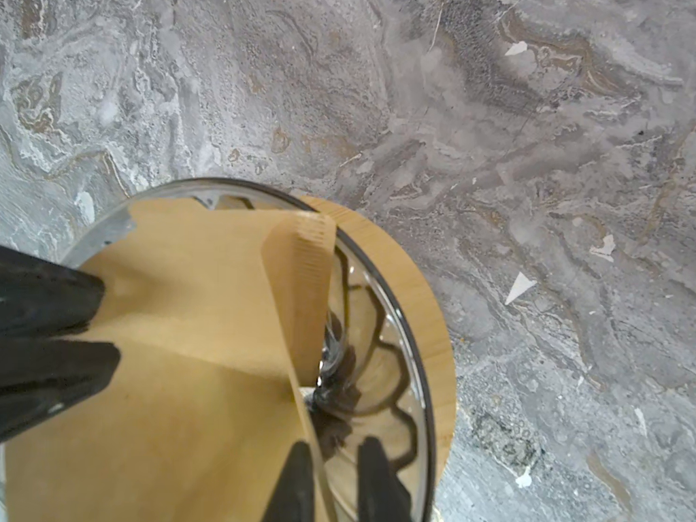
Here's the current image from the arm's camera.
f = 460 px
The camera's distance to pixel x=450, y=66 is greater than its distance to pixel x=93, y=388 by 163 mm.
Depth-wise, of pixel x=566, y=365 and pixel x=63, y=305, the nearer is pixel x=63, y=305.
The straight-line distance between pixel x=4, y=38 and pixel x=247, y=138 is 239 mm.
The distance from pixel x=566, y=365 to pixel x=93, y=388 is 231 mm.
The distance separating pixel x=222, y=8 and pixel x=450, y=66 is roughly 168 mm.
